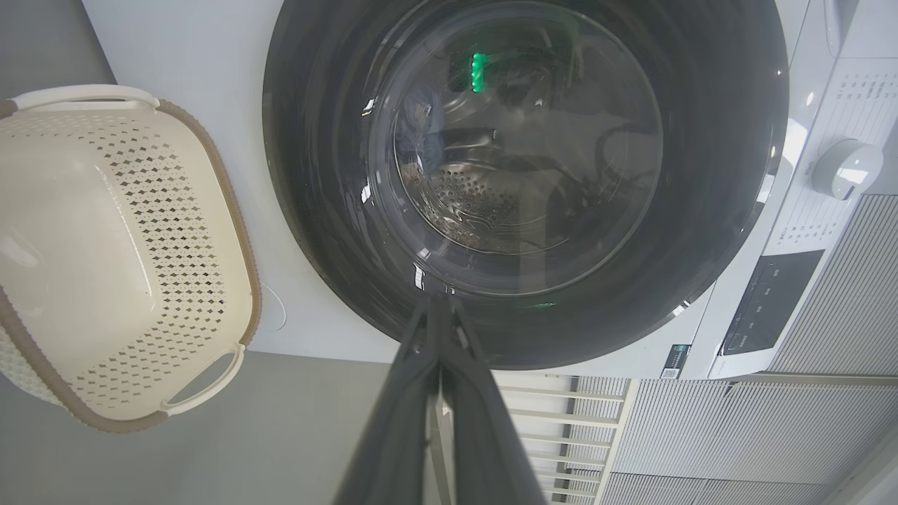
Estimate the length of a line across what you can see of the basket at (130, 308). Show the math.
Real size ≈ 30.3 cm
Edge pixels: (130, 88), (130, 431)
Apparent size = 431 - 88 = 343 px
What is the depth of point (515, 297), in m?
0.40
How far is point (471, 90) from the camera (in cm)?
34.1
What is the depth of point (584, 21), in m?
0.29
